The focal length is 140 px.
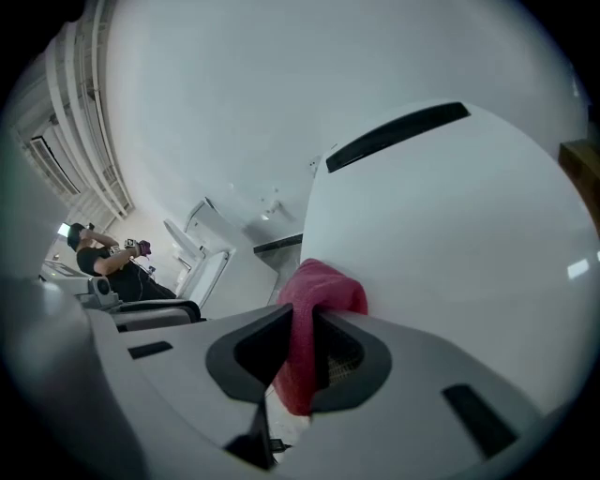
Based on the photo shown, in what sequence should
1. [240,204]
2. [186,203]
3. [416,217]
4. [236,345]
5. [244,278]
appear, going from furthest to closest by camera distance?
[186,203] > [240,204] > [244,278] > [416,217] > [236,345]

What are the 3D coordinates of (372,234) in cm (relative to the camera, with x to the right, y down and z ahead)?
(8.2, -0.3, 15.0)

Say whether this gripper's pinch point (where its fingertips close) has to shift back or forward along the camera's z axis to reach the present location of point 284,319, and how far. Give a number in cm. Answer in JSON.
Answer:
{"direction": "back", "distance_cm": 2.1}

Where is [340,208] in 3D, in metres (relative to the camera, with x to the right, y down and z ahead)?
(0.060, -0.043, 0.203)

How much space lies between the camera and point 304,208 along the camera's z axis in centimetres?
81.0

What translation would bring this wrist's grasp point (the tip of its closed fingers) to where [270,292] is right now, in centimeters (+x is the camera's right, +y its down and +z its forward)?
(-20.1, 32.5, 82.6)

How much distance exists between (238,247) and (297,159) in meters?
0.58

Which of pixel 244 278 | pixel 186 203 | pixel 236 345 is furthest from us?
pixel 186 203

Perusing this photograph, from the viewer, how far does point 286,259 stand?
111.4 cm

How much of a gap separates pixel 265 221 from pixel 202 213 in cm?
44.7

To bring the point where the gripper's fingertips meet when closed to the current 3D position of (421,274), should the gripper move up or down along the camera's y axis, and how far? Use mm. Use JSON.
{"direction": "up", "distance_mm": 21}

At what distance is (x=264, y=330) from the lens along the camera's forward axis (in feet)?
0.22

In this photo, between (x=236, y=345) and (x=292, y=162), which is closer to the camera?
(x=236, y=345)

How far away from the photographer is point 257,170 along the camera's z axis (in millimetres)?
692

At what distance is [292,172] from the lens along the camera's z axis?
25.41 inches

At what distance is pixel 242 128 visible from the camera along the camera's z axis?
1.724ft

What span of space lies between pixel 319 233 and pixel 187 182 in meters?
1.29

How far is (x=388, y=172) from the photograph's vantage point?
0.559ft

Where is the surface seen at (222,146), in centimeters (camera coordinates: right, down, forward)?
(-41.6, -48.8, 62.3)

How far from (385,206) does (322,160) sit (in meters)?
0.24

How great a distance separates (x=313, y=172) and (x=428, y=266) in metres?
0.60

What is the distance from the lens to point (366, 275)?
13.4cm

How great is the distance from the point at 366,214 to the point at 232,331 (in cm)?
17.8

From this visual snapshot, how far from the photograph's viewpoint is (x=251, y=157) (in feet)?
2.11

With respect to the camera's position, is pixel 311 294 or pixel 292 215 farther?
pixel 292 215

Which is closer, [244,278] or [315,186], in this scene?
[315,186]

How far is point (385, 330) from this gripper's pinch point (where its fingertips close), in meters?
0.07
